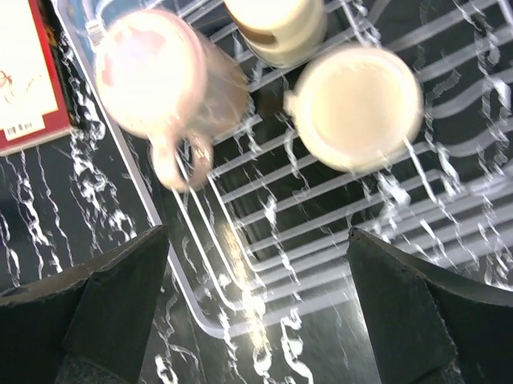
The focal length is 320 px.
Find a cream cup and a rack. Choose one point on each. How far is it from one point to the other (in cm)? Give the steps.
Cream cup: pixel (357, 108), depth ≈ 20.7 cm
Rack: pixel (322, 244), depth ≈ 33.1 cm
Difference in the image plane ≈ 10.9 cm
Depth difference = 33.1 - 20.7 = 12.4 cm
Distance = √(difference in the image plane² + depth difference²) = √(10.9² + 12.4²) = 16.5 cm
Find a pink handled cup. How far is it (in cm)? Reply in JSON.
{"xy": [161, 72], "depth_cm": 20.4}
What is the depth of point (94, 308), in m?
0.08
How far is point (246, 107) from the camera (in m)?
0.32
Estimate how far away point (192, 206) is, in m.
0.36
